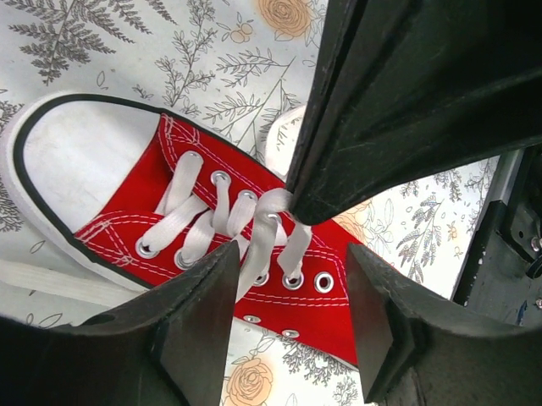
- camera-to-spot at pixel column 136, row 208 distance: 16 cm
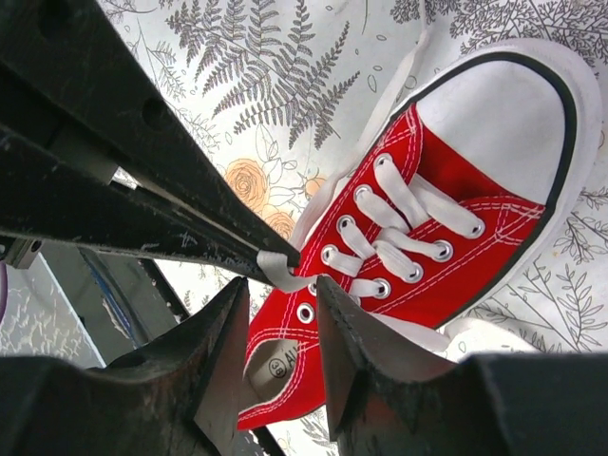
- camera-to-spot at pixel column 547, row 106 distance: 15 cm
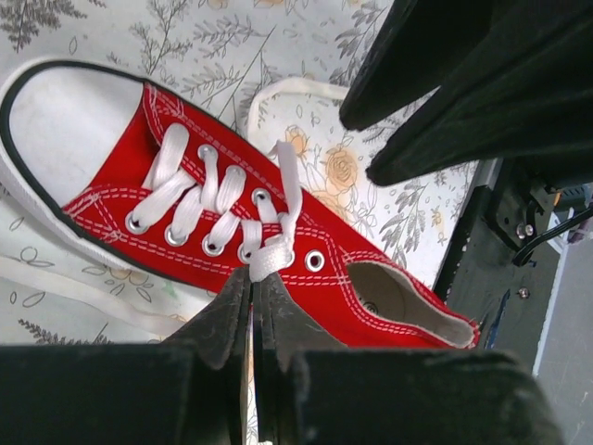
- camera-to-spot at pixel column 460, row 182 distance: 35 cm
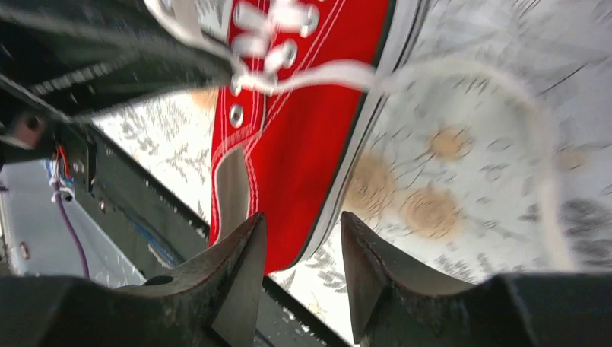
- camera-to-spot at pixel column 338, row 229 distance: 21 cm
